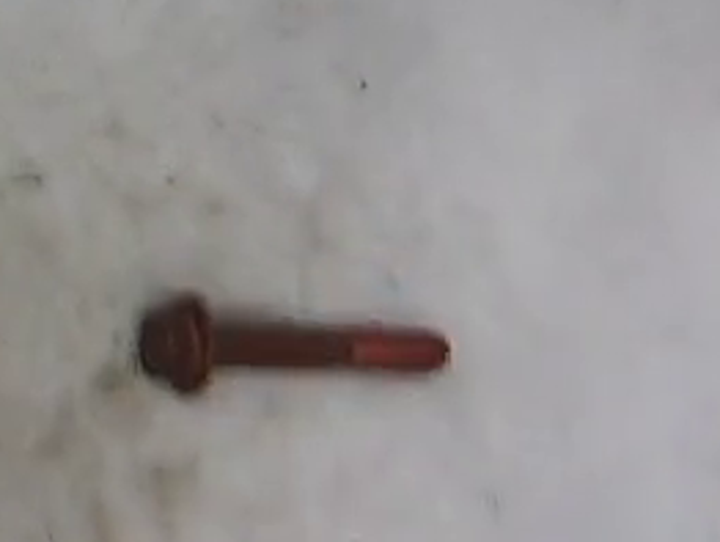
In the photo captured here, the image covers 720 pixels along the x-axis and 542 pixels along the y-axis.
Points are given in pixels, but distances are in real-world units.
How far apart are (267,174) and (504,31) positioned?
7.5cm

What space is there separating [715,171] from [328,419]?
131 mm

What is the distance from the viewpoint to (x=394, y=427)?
0.999 ft

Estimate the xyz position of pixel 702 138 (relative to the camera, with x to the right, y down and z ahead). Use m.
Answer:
(0.085, -0.033, 0.364)

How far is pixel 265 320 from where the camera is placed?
0.956 feet

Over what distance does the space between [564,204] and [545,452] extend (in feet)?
0.20

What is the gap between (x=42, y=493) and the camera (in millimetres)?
259

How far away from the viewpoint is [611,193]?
0.35 metres

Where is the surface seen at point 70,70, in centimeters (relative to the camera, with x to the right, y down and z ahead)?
(-5.9, -4.1, 27.6)

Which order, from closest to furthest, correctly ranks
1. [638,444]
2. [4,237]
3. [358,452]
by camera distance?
1. [4,237]
2. [358,452]
3. [638,444]

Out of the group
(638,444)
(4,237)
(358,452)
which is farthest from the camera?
(638,444)

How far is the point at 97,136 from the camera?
27.7cm

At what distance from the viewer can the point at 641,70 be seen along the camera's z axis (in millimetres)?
357

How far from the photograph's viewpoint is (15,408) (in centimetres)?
25.9

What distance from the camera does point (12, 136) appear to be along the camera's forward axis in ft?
0.88

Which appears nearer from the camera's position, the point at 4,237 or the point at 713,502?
the point at 4,237

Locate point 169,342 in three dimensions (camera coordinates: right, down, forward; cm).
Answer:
(-3.7, 1.4, 26.6)

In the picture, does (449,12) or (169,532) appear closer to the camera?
(169,532)

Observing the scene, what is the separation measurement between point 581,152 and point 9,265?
14.9 centimetres

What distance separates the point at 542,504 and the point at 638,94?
0.349ft

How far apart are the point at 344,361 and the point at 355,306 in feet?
0.06

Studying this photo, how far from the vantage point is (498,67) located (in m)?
0.33
